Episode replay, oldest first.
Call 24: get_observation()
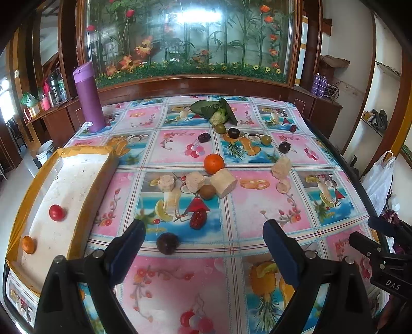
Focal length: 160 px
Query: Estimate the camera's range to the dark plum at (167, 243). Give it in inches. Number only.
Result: 6.5
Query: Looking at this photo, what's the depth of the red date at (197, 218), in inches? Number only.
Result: 7.7
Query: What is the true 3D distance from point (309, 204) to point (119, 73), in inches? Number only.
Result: 57.0
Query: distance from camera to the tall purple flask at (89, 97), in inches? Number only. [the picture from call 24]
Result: 12.6
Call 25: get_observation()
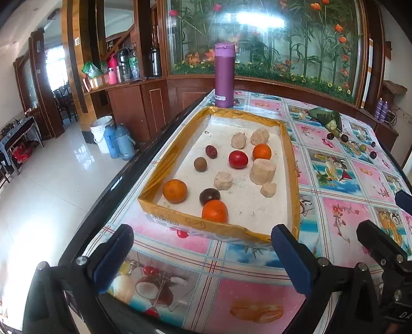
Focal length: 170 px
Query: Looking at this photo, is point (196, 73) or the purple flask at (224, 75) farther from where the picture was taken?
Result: point (196, 73)
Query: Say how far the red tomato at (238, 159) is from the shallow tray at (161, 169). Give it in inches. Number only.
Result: 4.8
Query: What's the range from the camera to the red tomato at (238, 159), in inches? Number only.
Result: 10.4
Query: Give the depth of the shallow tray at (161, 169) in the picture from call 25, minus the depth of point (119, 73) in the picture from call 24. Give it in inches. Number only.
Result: -28.8
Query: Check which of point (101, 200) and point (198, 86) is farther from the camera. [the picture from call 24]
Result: point (198, 86)
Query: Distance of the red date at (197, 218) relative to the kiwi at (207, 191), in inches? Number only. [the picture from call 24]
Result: 1.7
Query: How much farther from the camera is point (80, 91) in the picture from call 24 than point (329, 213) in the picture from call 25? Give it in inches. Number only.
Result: 3.9
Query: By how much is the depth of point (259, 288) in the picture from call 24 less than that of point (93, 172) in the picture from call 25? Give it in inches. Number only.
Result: 51.8
